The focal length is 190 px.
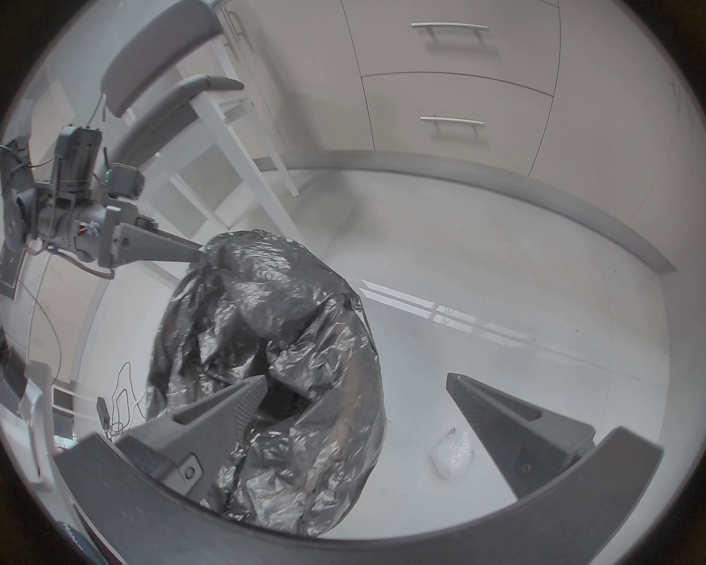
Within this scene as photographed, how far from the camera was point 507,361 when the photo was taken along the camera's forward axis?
28.4 cm

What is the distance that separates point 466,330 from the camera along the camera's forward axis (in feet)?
1.10

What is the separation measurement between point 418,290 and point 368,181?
17.74 inches

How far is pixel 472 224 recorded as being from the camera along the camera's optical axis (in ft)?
1.47

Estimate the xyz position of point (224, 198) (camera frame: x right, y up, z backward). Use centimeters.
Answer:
(-69.6, 45.6, -86.2)

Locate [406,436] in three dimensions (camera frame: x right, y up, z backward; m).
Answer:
(0.094, -0.268, -0.271)

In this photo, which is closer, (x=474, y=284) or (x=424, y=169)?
(x=474, y=284)

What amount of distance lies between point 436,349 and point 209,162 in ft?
3.92

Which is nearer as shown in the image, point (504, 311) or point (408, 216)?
point (504, 311)

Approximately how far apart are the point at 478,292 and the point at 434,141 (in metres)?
0.41

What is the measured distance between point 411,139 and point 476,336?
523 millimetres

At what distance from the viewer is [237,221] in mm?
711

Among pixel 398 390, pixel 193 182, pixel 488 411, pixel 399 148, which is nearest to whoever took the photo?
pixel 488 411

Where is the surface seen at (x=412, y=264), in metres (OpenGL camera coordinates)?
(0.138, 0.041, -0.432)

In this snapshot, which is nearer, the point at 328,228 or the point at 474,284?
the point at 474,284

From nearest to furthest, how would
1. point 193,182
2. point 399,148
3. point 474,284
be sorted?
point 474,284 < point 399,148 < point 193,182

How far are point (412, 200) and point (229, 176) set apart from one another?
37.66 inches

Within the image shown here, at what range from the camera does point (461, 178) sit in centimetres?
52.1

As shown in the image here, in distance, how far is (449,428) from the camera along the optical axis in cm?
25.9

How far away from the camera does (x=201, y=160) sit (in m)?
0.66

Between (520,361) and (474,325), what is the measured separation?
4.73 inches

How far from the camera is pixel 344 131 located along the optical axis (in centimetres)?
50.1

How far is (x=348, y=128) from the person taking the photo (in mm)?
489
